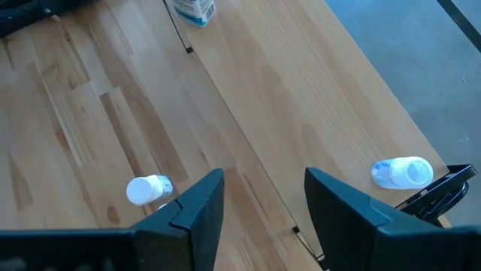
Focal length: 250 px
Measured against the claw, the white bottle at (404, 172) lies right.
